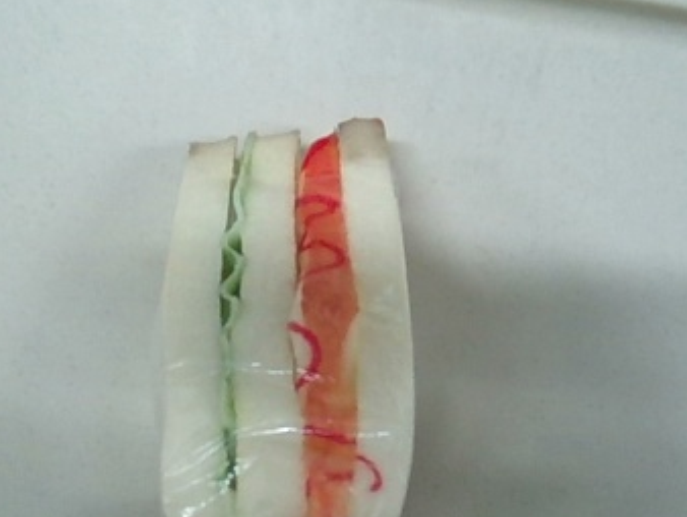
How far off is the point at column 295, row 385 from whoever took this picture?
15 cm.
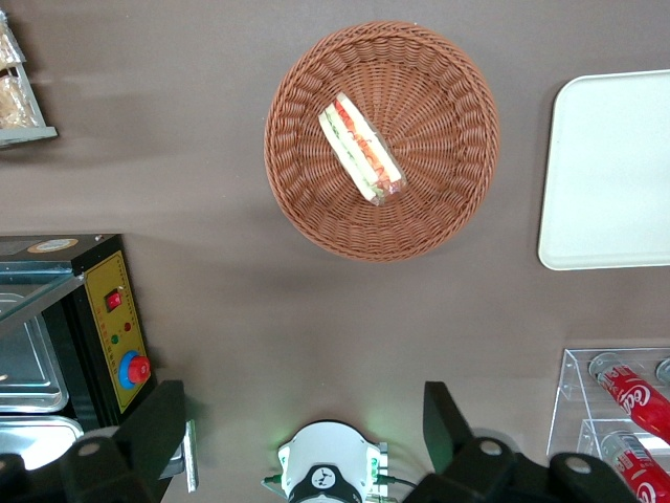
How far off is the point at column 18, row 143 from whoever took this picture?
58 cm.
